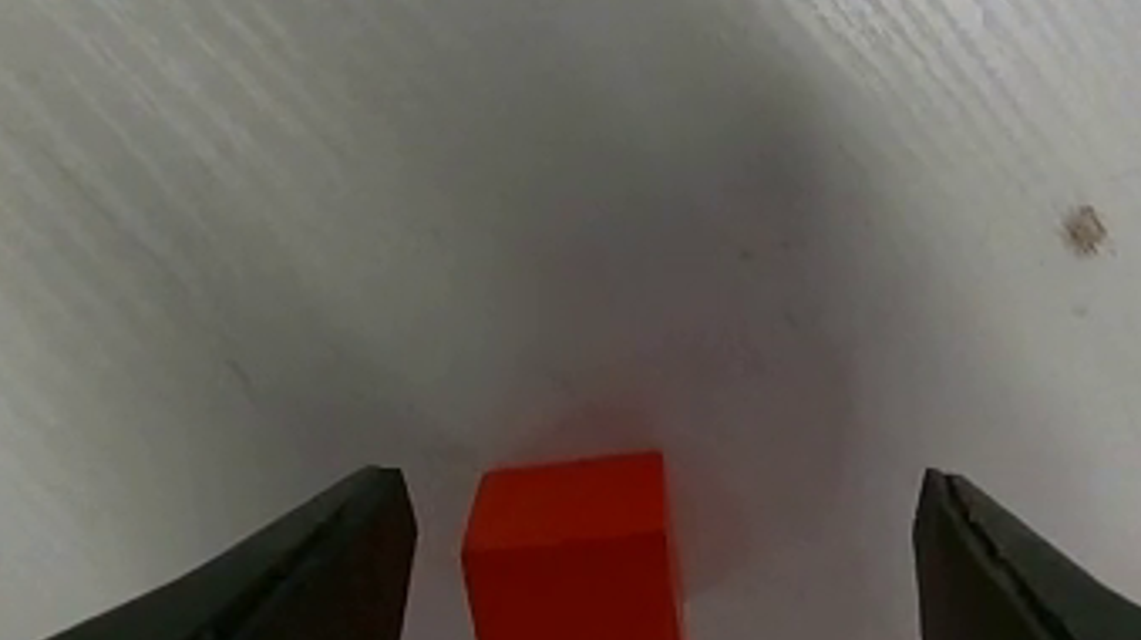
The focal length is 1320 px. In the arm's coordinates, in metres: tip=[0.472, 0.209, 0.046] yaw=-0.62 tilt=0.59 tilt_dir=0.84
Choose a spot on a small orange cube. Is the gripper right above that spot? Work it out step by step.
Small orange cube: at (573, 584)
Going straight down, the gripper lands at: (656, 407)
Offset right in the picture ≈ -0.011 m
Offset up in the picture ≈ -0.013 m
Picture right, in the arm's axes = (cos(yaw), sin(yaw)) = (cos(-0.62), sin(-0.62)) = (0.814, -0.581)
Picture up, in the arm's axes = (-sin(yaw), cos(yaw)) = (0.581, 0.814)
Move = offset right × picture right + offset up × picture up = -0.011 × (0.814, -0.581) + (-0.013) × (0.581, 0.814) = (-0.017, -0.004) m
New position = tip + move = (0.472, 0.209) + (-0.017, -0.004) = (0.455, 0.205) m
Length of the move = √((-0.017)² + (-0.004)²) = 0.017 m
Lined up (within 0.02 m)? 0.017 < 0.02, so yes
